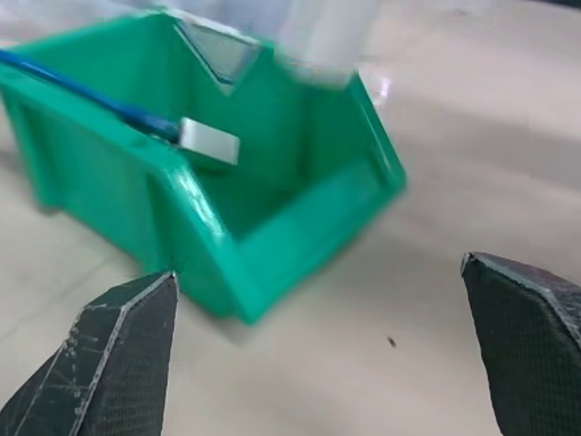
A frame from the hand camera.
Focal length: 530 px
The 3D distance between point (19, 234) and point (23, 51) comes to 9.1 centimetres.
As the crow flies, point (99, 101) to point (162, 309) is 16.8 centimetres.
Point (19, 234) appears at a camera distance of 26.8 centimetres.
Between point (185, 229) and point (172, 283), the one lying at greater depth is point (185, 229).
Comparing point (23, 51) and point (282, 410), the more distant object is point (23, 51).
